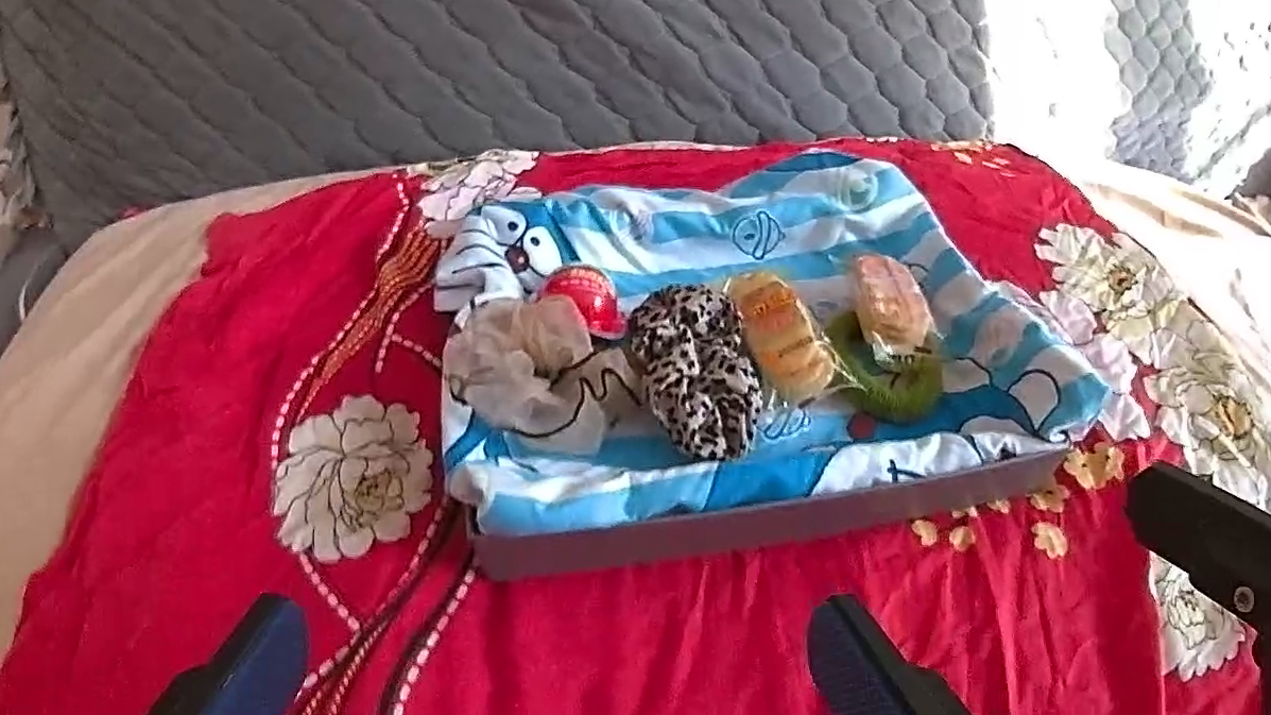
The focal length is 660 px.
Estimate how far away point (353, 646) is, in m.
0.262
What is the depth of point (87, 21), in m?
0.425
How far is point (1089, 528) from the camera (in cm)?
26.3
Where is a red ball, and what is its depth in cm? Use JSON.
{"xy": [583, 295], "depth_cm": 34.1}
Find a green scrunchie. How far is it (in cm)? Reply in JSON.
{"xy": [883, 386], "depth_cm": 32.2}
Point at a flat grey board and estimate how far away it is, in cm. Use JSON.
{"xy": [745, 529], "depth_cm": 28.1}
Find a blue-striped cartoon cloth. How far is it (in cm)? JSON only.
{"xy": [682, 242], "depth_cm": 42.2}
